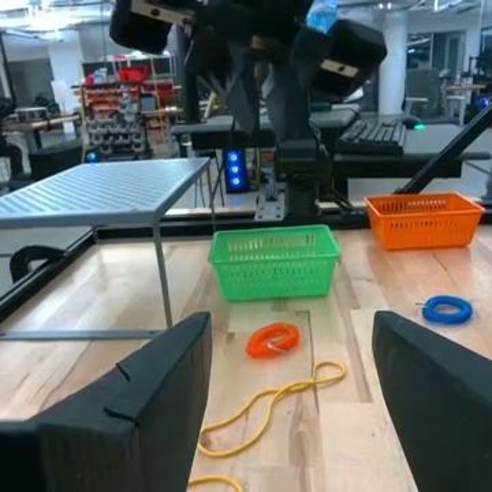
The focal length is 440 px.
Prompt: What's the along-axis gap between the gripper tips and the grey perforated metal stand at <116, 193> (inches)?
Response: 15.0 inches

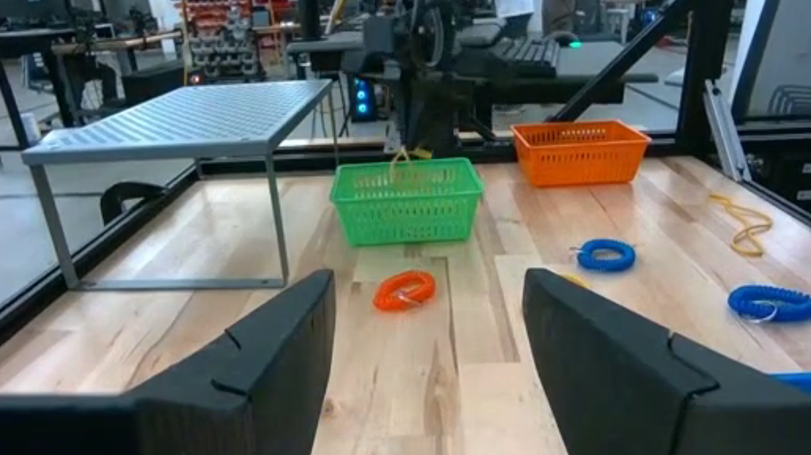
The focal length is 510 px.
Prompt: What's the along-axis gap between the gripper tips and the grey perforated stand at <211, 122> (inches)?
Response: 14.8 inches

